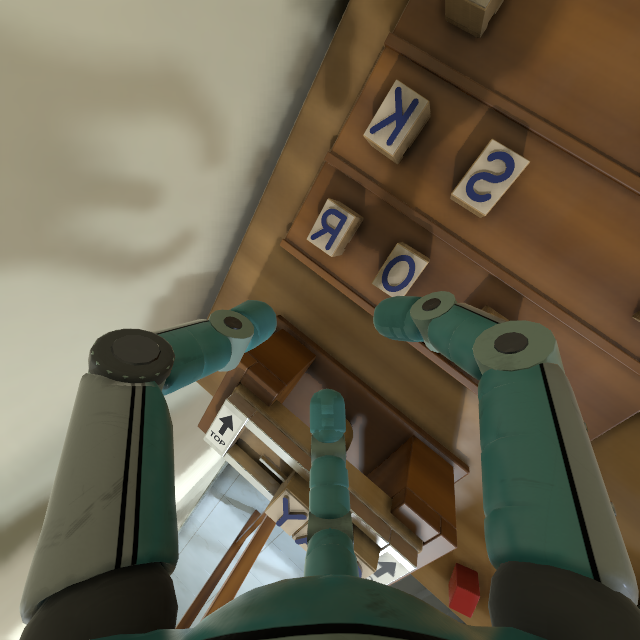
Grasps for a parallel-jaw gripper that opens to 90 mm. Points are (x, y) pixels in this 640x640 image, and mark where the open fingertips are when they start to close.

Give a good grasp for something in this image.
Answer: [[438, 571], [488, 594]]

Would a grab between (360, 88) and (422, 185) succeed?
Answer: Yes

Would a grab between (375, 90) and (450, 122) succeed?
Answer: Yes

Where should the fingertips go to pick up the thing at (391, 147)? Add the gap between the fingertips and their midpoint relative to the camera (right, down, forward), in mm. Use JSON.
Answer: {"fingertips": [[369, 108], [429, 149]], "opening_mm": 45, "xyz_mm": [47, -114, 173]}

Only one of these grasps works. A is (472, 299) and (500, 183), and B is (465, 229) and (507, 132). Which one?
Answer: B

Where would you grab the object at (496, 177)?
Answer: [[451, 162], [518, 205]]

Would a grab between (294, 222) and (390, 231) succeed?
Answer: Yes

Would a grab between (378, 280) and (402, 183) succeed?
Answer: No

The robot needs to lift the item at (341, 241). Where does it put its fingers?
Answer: [[313, 211], [364, 246]]

